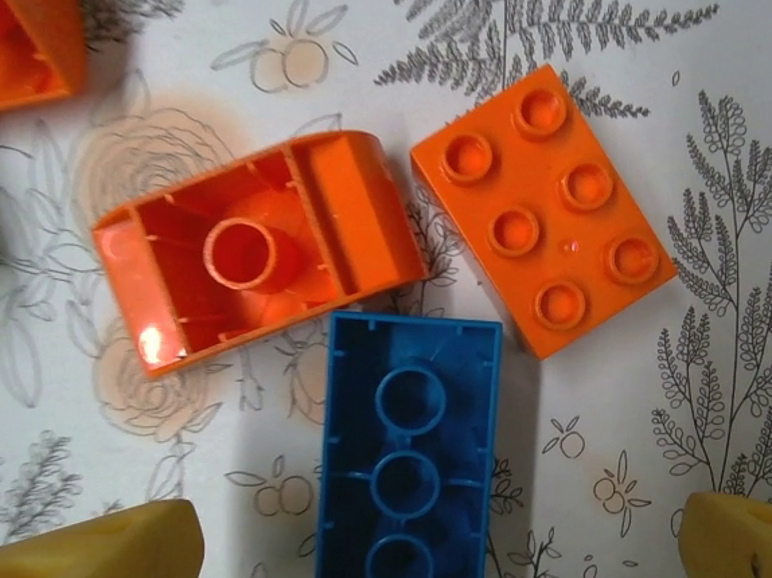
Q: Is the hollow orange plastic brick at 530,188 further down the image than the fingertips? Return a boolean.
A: False
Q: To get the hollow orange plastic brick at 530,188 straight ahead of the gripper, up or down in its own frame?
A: Up
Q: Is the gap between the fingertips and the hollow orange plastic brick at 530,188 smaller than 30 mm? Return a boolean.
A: False
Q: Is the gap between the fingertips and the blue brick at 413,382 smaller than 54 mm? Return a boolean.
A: True
